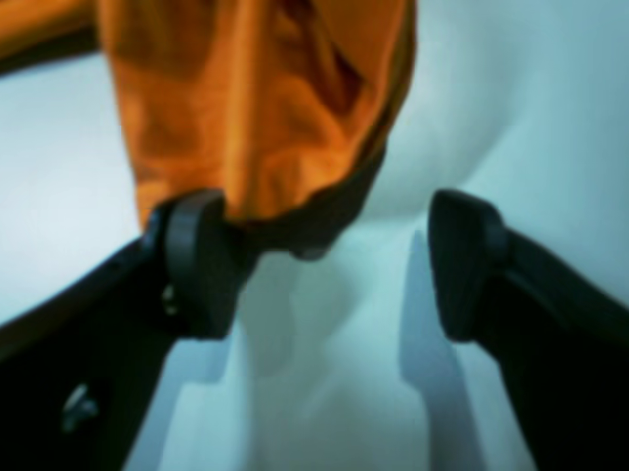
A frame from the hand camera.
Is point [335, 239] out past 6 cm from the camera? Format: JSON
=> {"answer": true}
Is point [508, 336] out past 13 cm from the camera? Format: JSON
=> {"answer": false}
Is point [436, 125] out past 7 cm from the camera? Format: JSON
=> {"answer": true}
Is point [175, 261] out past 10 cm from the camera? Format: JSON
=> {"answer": false}
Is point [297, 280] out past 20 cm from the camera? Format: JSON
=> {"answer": false}
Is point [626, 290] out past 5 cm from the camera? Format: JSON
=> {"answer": true}
